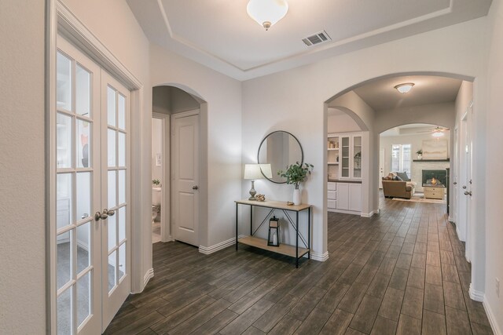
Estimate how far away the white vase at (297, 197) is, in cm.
334.8
